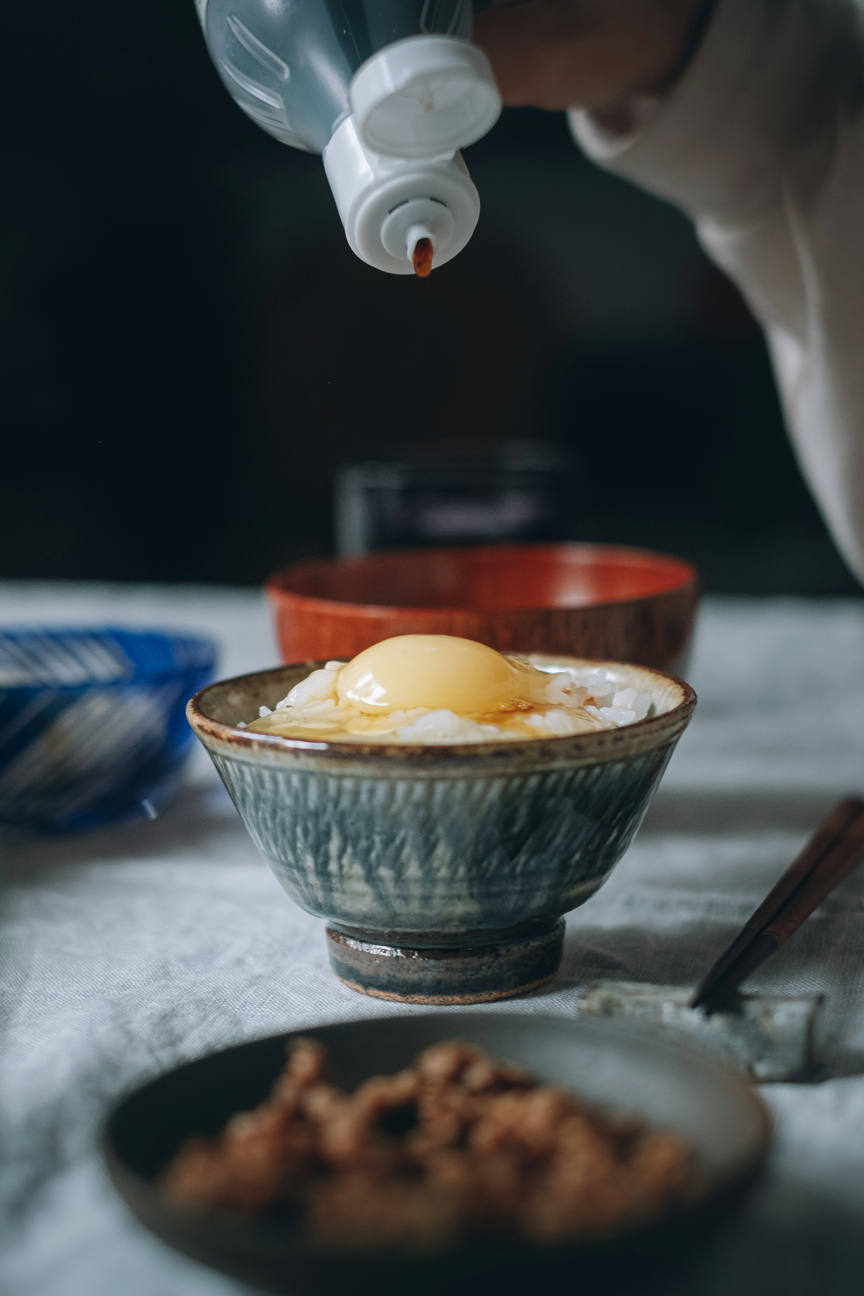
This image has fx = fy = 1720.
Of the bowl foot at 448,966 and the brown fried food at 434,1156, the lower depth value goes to the brown fried food.
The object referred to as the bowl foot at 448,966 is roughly 5.0 cm long.
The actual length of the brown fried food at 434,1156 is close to 8.7 cm.
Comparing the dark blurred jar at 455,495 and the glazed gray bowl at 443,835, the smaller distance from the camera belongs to the glazed gray bowl.
